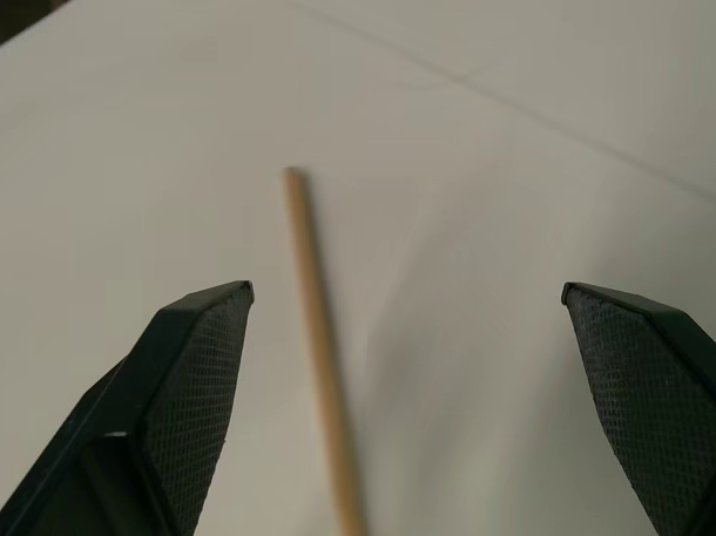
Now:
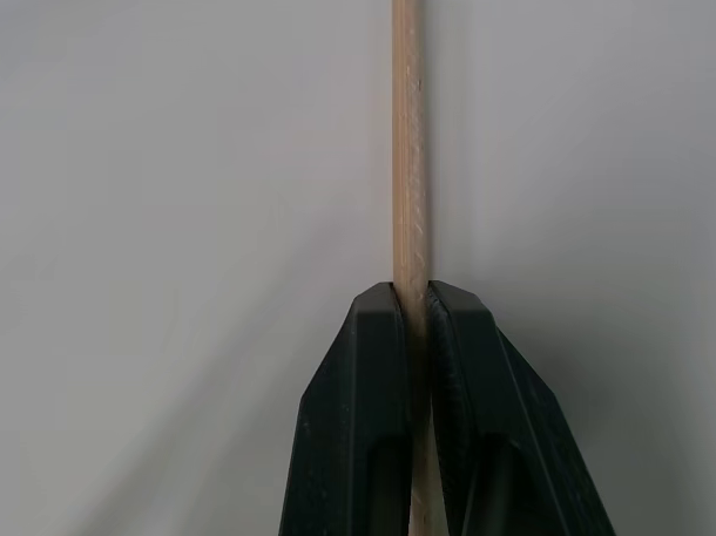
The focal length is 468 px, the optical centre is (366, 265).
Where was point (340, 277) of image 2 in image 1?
[255, 334]
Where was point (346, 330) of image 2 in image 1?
on the gripper
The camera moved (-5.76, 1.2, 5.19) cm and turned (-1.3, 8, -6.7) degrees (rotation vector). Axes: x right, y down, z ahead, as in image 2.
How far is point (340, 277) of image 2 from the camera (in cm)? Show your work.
Same point in image 1: (255, 334)
Lens distortion: small
With the camera's turn undone = (255, 334) rotated by (1.3, -8, 6.7) degrees = (177, 308)
Disparity in x = 177 − 340 = -163 px
Pixels from centre = 177 − 366 = -189 px
Depth = (focal length × move right − pixels from centre × move ahead) / disparity = (468 × (-5.76) − (-189) × 5.19) / (-163) = (-2695.68 − (-980.91)) / (-163) = -1714.77 / (-163) = 10.5 cm
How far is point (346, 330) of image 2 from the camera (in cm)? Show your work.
Same point in image 1: it moves with the camera, so can't triangulate
Estimated depth ≈ 7.4 cm
